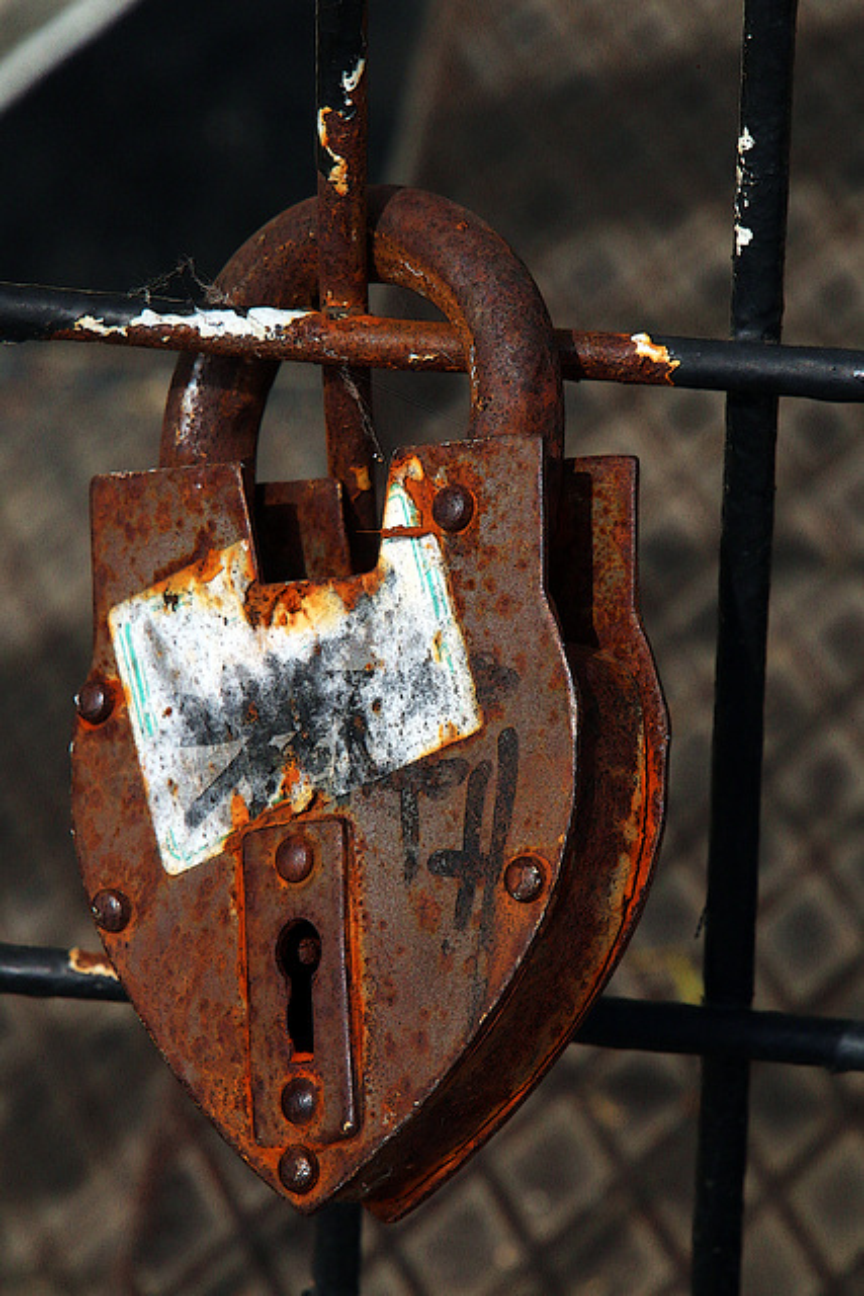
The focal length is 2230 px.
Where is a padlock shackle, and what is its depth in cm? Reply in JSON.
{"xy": [399, 260], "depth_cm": 35.4}
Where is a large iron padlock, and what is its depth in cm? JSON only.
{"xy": [373, 742], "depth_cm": 34.1}
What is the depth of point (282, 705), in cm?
34.7
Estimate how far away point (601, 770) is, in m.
0.337
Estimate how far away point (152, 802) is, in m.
0.356
